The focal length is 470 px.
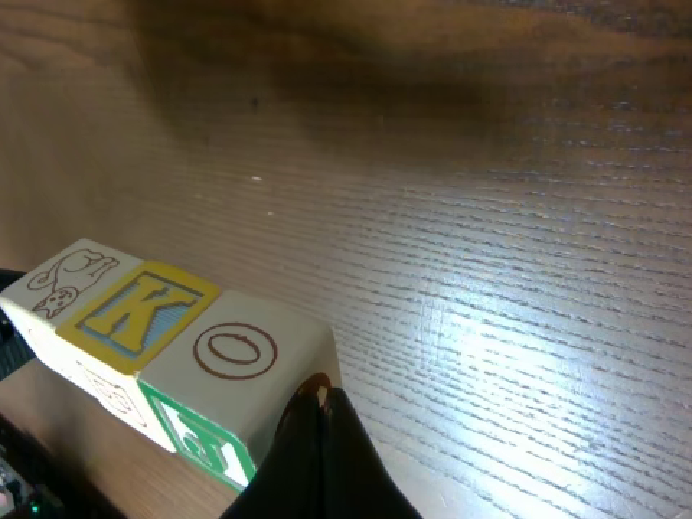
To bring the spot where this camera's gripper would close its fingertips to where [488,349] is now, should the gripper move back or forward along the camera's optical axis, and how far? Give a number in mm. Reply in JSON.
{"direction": "forward", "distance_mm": 86}

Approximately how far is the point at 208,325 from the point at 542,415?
13.4 cm

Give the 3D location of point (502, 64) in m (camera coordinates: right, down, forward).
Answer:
(0.050, -0.063, 0.154)

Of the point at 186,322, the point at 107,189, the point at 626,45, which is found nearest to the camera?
the point at 186,322

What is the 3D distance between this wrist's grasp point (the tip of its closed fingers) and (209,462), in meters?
0.02

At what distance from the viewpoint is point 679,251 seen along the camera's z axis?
0.14 meters

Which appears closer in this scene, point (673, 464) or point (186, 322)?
point (186, 322)

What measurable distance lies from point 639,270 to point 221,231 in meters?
0.18

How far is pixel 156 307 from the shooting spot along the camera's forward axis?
107 millimetres

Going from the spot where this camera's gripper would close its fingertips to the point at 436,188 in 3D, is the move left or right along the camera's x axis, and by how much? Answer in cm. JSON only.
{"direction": "right", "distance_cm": 4.0}

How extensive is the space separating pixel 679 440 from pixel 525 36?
0.445 feet

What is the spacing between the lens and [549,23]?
0.14 meters

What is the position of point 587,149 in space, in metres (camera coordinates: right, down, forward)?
(0.073, -0.034, 0.148)

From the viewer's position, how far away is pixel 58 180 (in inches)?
12.45

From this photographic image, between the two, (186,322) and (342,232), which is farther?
(342,232)

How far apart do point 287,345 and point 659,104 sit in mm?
123

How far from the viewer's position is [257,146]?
0.21 metres

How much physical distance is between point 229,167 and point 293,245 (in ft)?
0.17

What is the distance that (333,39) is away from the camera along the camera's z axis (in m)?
0.18

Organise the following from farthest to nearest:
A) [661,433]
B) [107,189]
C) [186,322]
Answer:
1. [107,189]
2. [661,433]
3. [186,322]

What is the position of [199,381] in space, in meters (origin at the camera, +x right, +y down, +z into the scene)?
(-0.029, 0.024, 0.091)

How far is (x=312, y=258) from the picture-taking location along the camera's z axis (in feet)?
0.70

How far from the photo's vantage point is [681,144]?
136 mm

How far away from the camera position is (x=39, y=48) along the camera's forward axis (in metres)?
0.29

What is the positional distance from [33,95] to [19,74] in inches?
0.87

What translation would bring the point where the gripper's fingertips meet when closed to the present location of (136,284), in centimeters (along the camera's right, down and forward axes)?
(-4.5, -2.8, 1.9)

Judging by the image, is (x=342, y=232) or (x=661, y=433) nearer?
(x=661, y=433)
